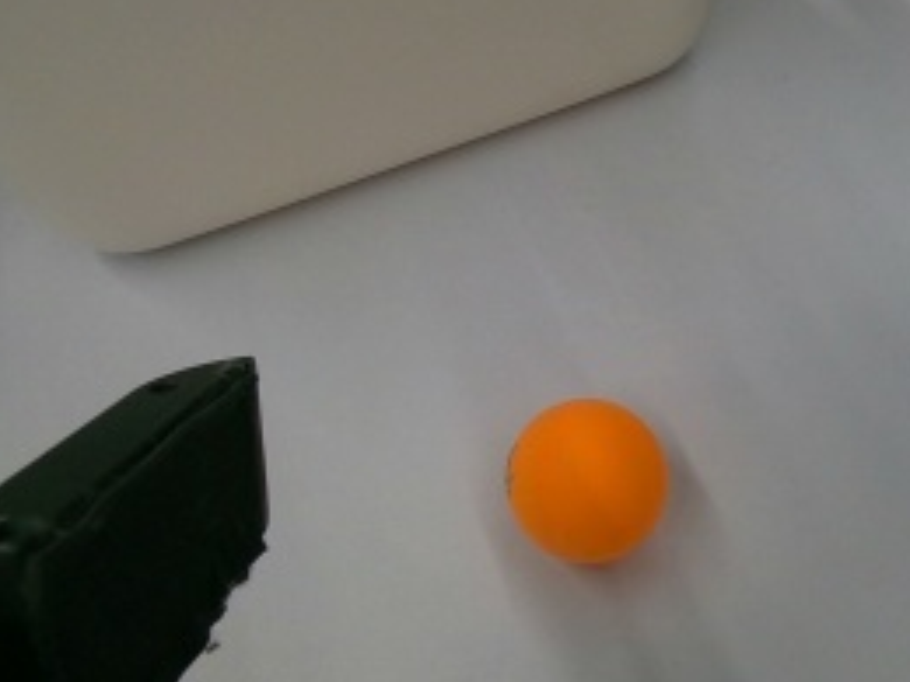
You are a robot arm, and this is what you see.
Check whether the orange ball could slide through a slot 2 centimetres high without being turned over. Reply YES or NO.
NO

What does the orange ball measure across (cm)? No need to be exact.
about 4 centimetres

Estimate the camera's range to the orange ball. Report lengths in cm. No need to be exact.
about 18 centimetres

